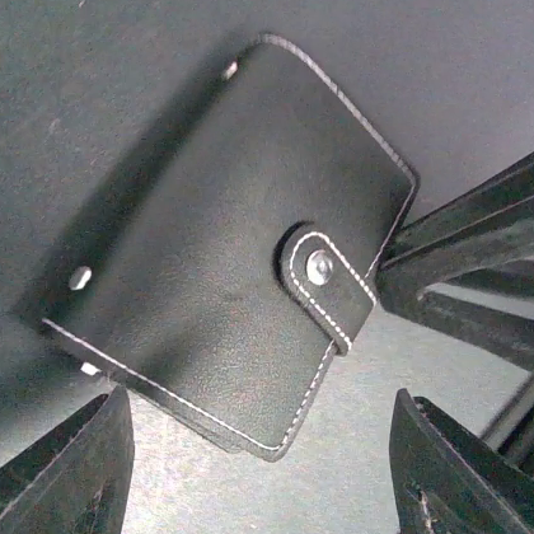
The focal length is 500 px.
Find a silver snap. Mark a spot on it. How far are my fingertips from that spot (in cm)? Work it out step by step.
Where the fingertips would meet: at (262, 421), depth: about 9.6 cm
Silver snap: at (318, 263), depth: about 14.6 cm
Forward = object depth - fingertip depth = 14.6 - 9.6 = 5.0 cm
Right of the fingertips: about 1.7 cm
Down from the fingertips: about -2.9 cm
Total distance = sqrt(forward^2 + right^2 + down^2) = sqrt(5.0^2 + 1.7^2 + (-2.9)^2) = 6.0 cm
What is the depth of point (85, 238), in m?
0.134
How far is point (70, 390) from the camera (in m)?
0.132
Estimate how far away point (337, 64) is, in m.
0.179
